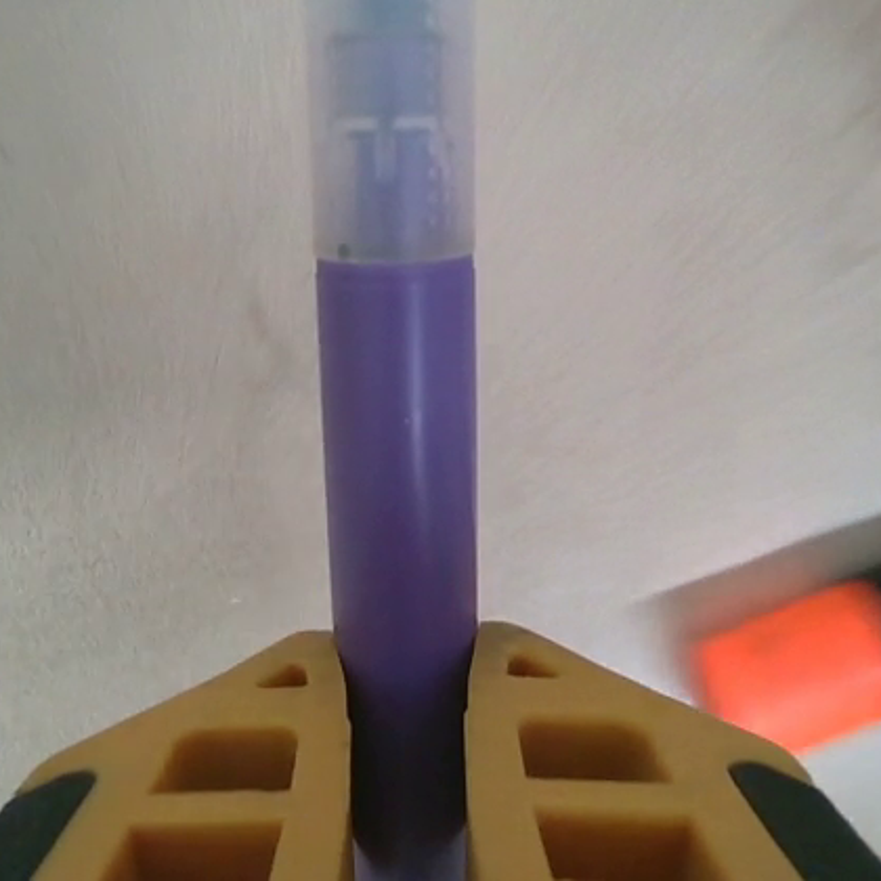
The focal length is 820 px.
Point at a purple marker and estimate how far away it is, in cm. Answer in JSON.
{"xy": [412, 334], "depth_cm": 7.4}
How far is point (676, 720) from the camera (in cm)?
7.0
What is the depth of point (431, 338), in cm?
7.5
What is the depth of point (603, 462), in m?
0.16
